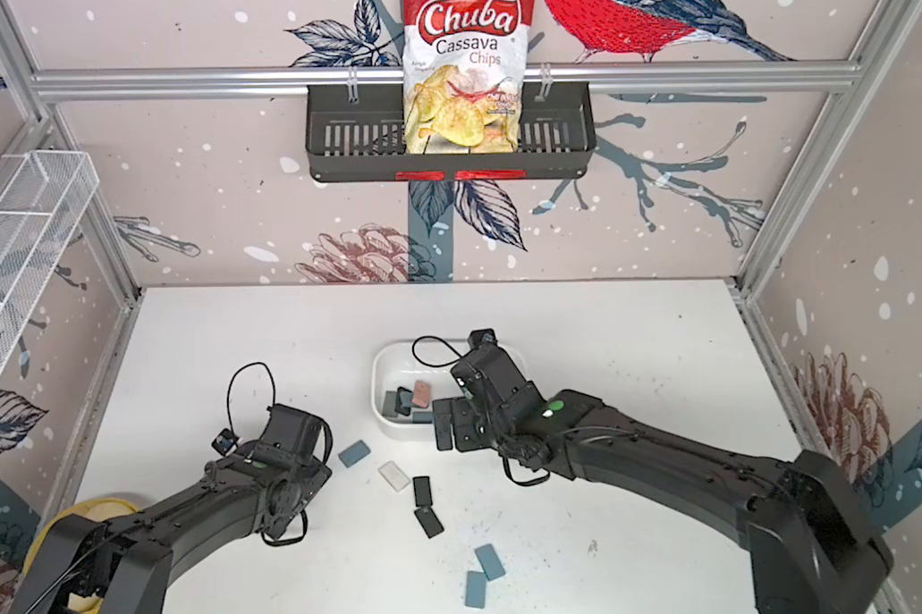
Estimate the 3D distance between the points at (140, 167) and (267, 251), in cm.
26.0
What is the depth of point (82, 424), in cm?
110.0
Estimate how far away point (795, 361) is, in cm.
114.5
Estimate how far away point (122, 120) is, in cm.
101.5
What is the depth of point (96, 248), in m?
1.171
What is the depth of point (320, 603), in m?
0.866
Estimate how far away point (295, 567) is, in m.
0.885
